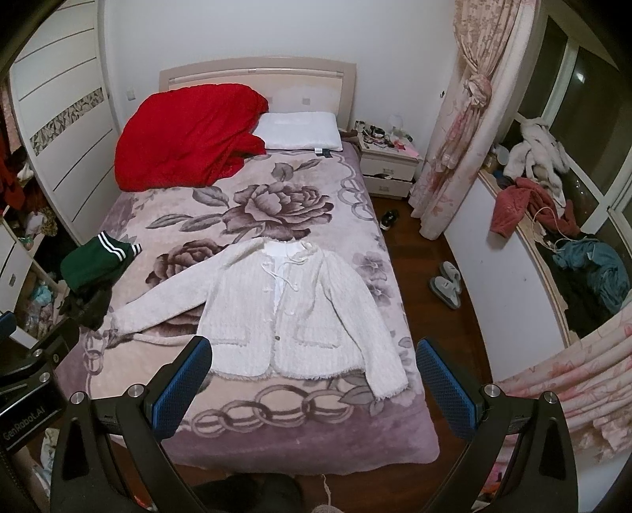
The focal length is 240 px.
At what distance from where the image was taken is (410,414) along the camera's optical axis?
39.8cm

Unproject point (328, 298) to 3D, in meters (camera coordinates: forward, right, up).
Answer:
(0.563, 0.035, -0.071)

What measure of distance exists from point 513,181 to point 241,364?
1.427 meters

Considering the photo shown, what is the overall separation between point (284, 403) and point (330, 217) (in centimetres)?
56.1

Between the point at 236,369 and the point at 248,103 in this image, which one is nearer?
the point at 236,369

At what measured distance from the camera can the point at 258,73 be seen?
1065 mm

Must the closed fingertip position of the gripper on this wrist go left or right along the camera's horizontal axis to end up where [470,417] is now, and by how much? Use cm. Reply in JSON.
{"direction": "right", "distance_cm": 5.5}

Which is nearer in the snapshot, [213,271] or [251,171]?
[213,271]

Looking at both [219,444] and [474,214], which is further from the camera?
[474,214]

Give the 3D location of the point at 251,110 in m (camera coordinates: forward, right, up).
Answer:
(1.009, -0.312, 0.790)

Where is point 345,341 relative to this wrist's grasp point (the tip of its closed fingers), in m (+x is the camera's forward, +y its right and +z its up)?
(0.374, 0.067, -0.119)

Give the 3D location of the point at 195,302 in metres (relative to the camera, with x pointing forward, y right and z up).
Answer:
(0.522, -0.277, -0.080)

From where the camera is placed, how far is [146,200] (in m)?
0.821

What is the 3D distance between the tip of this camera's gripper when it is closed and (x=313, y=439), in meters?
0.366

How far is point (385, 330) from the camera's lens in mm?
520

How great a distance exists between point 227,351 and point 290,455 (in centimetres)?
24.7

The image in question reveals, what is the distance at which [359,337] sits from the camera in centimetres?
50.9

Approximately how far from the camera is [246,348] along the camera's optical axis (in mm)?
474

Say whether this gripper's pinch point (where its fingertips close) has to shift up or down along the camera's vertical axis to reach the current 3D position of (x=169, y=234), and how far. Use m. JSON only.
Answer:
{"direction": "up", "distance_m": 0.149}

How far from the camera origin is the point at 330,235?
28.10 inches

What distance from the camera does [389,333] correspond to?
51.6 cm

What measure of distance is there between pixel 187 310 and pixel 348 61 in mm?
1501

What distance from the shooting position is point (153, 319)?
0.483 meters

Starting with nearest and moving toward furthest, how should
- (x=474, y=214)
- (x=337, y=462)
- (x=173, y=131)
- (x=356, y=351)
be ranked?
(x=337, y=462), (x=356, y=351), (x=173, y=131), (x=474, y=214)

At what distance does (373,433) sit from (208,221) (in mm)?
751

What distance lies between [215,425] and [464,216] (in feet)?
5.157

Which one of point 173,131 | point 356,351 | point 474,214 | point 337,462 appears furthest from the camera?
point 474,214
